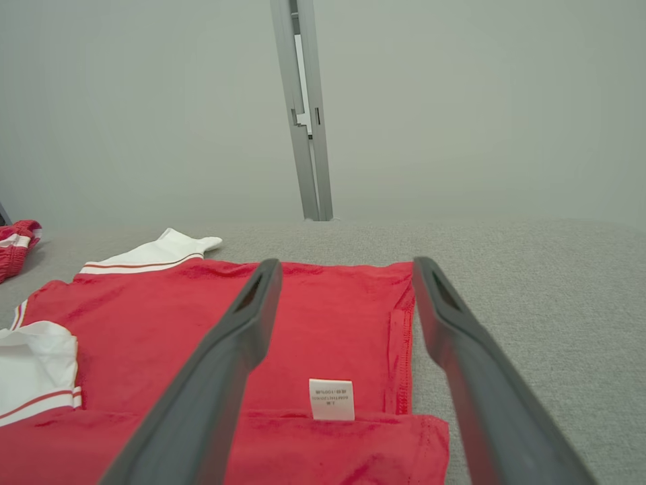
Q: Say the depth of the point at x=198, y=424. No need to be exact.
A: The camera is 61 mm from the point at x=198, y=424.
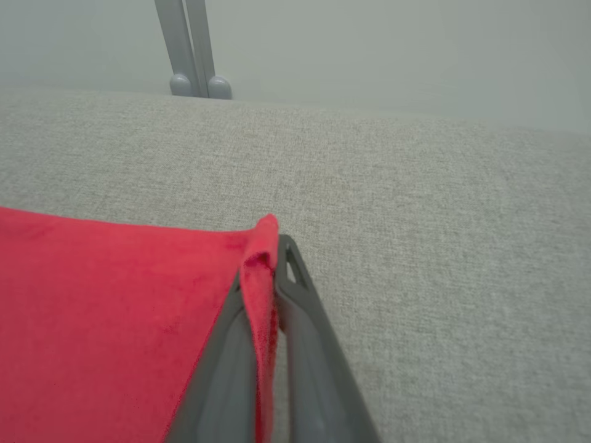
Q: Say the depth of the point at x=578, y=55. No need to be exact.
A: The camera is 432 mm from the point at x=578, y=55.
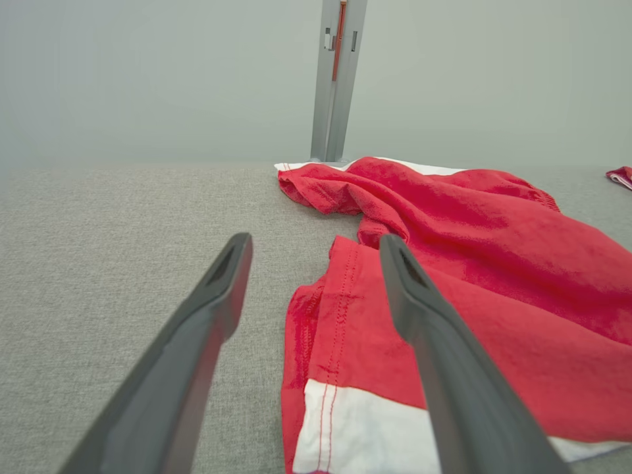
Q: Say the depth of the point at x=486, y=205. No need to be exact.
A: The camera is 248 mm from the point at x=486, y=205.
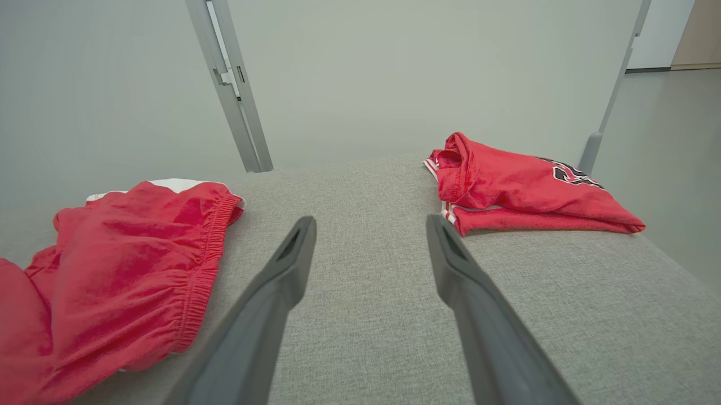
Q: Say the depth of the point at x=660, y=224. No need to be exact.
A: The camera is 1099 mm from the point at x=660, y=224.
